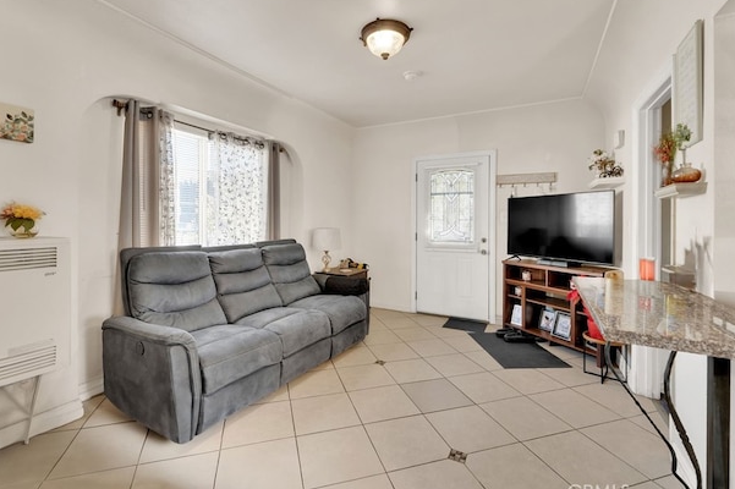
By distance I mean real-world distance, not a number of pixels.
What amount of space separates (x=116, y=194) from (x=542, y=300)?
4060 millimetres

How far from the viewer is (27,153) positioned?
79.6 inches

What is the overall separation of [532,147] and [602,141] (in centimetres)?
69

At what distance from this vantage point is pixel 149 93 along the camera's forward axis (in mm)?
2628

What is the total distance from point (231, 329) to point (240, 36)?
217cm

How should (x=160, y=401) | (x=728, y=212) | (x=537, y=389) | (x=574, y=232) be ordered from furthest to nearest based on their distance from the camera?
(x=574, y=232), (x=537, y=389), (x=160, y=401), (x=728, y=212)

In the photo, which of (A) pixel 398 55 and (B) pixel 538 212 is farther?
(B) pixel 538 212

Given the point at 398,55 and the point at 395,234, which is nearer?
the point at 398,55

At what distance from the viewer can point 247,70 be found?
3126 mm

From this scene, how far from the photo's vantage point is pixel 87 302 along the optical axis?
2.44 meters

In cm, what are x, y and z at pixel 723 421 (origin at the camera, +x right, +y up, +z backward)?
(109, -54, -107)

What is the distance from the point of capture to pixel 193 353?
1.96 m

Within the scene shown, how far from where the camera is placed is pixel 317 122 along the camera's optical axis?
4422 mm

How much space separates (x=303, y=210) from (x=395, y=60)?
6.65 feet

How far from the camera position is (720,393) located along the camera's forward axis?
1074 millimetres

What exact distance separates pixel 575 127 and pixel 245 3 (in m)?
3.56

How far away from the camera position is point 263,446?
198 centimetres

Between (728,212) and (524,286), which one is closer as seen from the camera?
(728,212)

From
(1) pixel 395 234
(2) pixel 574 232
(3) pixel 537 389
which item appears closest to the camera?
(3) pixel 537 389

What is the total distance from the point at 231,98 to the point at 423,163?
252 cm

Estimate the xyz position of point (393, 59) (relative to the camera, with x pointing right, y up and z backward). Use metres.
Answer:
(0.22, 1.59, -2.96)

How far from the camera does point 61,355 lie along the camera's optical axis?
2.01m

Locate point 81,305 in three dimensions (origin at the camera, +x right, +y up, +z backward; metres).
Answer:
(-1.99, -0.42, -2.40)
